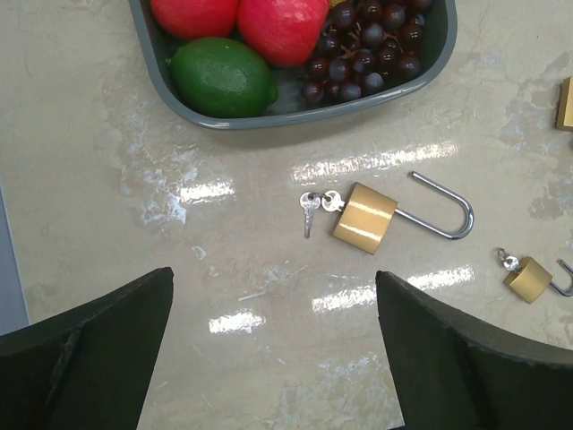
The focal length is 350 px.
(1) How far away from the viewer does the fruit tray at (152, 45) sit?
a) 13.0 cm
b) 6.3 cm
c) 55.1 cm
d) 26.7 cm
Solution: d) 26.7 cm
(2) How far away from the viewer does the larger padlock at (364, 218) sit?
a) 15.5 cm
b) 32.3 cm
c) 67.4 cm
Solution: b) 32.3 cm
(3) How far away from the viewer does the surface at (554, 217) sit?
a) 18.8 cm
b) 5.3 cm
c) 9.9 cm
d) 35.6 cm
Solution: d) 35.6 cm
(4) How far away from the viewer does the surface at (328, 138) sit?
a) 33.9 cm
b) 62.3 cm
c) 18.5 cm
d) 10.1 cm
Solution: a) 33.9 cm
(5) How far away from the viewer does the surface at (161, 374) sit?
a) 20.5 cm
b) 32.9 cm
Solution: b) 32.9 cm
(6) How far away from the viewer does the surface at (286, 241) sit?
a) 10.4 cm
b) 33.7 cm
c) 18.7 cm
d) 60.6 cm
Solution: b) 33.7 cm
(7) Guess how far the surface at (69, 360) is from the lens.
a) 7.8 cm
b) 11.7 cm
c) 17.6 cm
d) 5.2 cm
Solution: a) 7.8 cm
